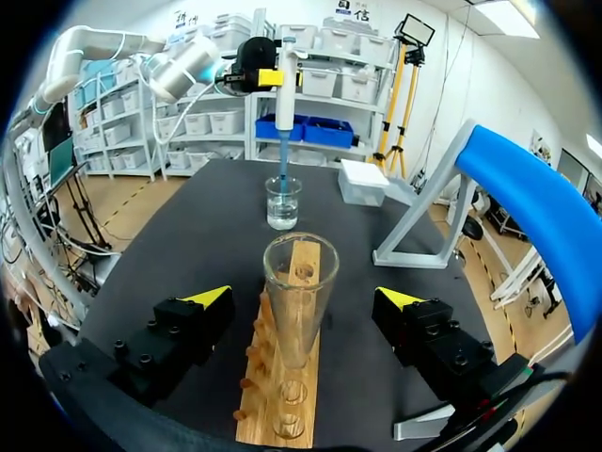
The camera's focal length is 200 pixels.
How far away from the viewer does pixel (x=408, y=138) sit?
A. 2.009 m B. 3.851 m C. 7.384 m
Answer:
A. 2.009 m
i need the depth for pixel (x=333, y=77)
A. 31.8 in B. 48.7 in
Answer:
B. 48.7 in
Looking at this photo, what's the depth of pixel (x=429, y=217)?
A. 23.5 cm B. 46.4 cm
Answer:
B. 46.4 cm
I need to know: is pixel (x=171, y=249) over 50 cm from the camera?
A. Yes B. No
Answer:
B. No
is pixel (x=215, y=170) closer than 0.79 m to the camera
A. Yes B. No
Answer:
A. Yes
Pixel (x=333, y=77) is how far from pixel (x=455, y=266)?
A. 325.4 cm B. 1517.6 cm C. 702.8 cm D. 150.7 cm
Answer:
D. 150.7 cm
